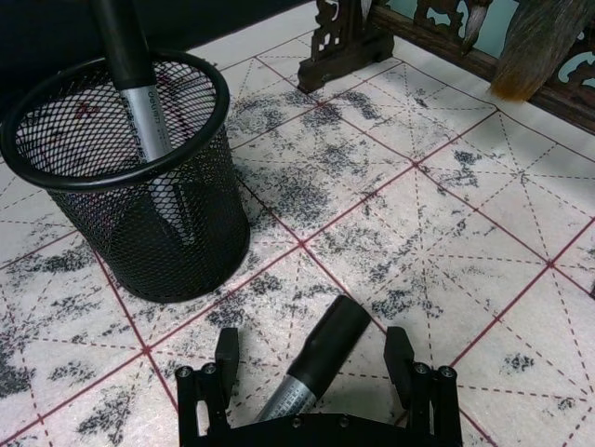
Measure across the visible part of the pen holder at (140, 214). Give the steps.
True size ~ 12.4 cm
Edge pixels: (67, 70), (243, 255)
Size in the image = sqrt((243 - 67)**2 + (255 - 70)**2) = 255 px
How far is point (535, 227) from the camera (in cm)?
21.8
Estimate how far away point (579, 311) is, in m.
0.187
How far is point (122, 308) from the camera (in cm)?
19.6
